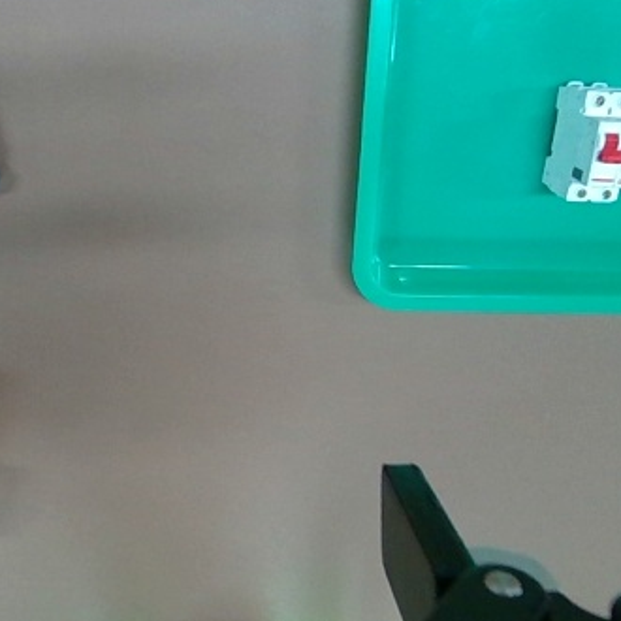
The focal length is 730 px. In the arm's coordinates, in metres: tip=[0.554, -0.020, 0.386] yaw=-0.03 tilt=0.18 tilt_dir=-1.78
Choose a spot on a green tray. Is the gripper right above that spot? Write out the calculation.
Green tray: pixel (399, 138)
Going straight down, the gripper lands at: (211, 144)
Offset right in the image ≈ 0.139 m
Offset up in the image ≈ 0.003 m
Image right, in the arm's axes = (cos(yaw), sin(yaw)) = (cos(-0.03), sin(-0.03)) = (1.000, -0.030)
Image up, in the arm's axes = (-sin(yaw), cos(yaw)) = (0.030, 1.000)
Move = offset right * image right + offset up * image up = 0.139 * (1.000, -0.030) + 0.003 * (0.030, 1.000) = (0.139, -0.001) m
Target = tip + move = (0.554, -0.020) + (0.139, -0.001) = (0.693, -0.021) m
Distance to move = sqrt(0.139^2 + (-0.001)^2) = 0.139 m
Lined up (within 0.02 m)? 0.139 >= 0.02, so no
